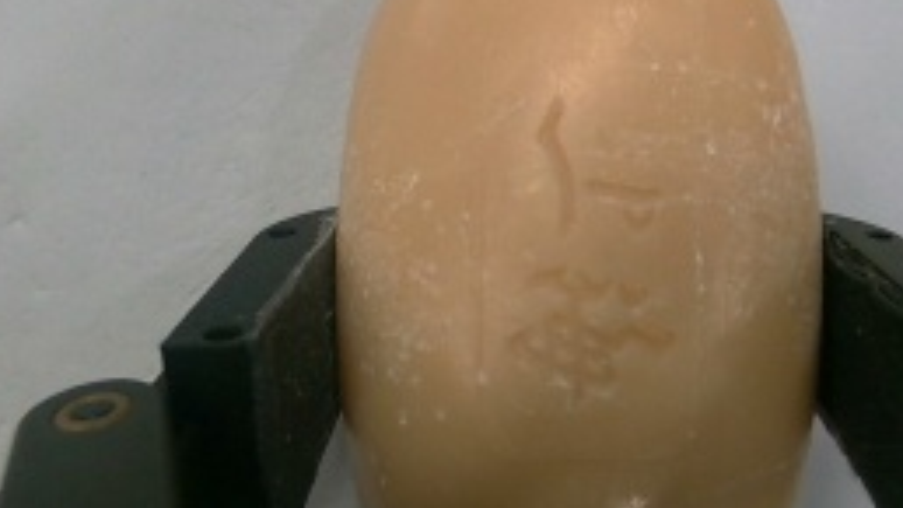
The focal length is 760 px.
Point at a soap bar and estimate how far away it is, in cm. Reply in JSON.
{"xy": [579, 239], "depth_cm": 7.8}
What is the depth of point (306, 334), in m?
0.084
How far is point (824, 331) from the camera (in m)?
0.095
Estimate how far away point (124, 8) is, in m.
0.108
